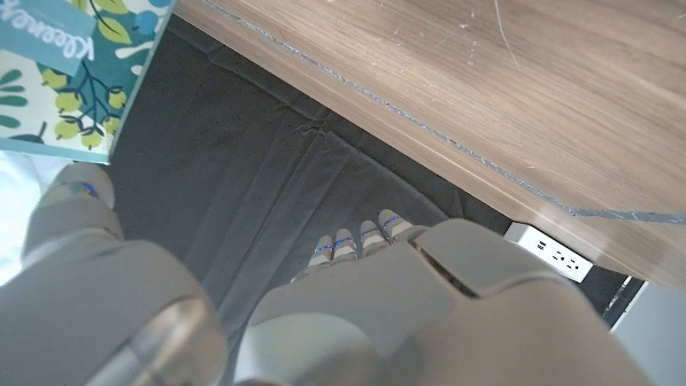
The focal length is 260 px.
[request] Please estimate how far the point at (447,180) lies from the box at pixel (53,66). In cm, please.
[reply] ~66.2 centimetres
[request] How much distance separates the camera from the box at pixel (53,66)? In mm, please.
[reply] ~130 millimetres
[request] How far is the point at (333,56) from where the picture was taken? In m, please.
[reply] ~0.361 metres
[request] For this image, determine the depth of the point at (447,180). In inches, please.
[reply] ~25.6 inches
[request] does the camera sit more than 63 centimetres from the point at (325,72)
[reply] No
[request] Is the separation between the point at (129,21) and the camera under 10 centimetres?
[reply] No
